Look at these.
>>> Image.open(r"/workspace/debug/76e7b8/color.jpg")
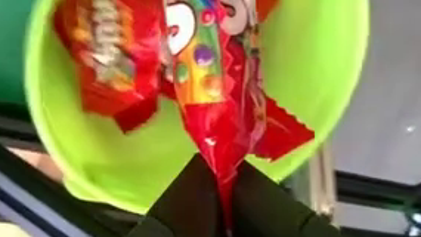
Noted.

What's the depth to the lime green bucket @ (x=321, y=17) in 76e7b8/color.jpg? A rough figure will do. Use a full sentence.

The camera is separated from the lime green bucket @ (x=321, y=17) in 76e7b8/color.jpg by 9 in.

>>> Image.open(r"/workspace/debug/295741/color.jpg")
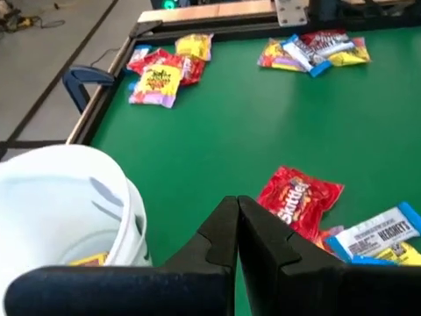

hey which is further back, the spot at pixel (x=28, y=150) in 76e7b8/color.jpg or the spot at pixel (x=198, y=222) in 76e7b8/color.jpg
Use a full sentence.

Comparing how far the spot at pixel (x=28, y=150) in 76e7b8/color.jpg and the spot at pixel (x=198, y=222) in 76e7b8/color.jpg are from the camera, the farther is the spot at pixel (x=28, y=150) in 76e7b8/color.jpg.

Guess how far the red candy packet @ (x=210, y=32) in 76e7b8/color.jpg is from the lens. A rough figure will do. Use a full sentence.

The distance from the camera to the red candy packet @ (x=210, y=32) in 76e7b8/color.jpg comes out to 4 in.

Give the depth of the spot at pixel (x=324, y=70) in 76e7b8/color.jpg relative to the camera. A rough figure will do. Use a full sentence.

The depth of the spot at pixel (x=324, y=70) in 76e7b8/color.jpg is 9 in.

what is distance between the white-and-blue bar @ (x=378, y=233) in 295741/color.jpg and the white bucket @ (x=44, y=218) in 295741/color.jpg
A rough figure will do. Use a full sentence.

The white-and-blue bar @ (x=378, y=233) in 295741/color.jpg and the white bucket @ (x=44, y=218) in 295741/color.jpg sit about 12 in from each other.

